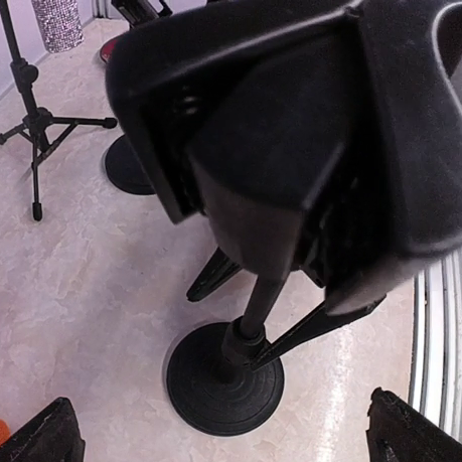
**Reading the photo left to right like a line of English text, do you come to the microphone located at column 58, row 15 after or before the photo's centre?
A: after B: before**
B

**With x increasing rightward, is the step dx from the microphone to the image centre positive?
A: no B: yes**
B

